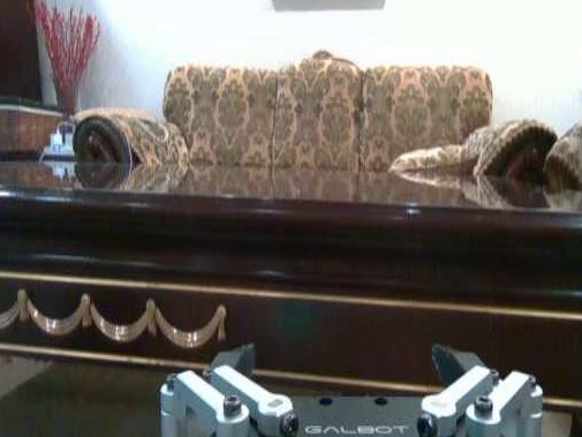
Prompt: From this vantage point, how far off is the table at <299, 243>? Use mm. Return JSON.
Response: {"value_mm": 534}

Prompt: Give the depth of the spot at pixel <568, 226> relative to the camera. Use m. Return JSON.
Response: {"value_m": 0.444}

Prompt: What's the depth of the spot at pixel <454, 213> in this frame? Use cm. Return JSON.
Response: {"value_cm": 47.4}

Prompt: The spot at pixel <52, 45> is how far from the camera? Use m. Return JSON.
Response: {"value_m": 2.701}

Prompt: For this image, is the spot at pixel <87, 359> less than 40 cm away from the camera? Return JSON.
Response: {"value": false}

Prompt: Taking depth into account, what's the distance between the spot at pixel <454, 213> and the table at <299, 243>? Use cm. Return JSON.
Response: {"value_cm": 21.3}

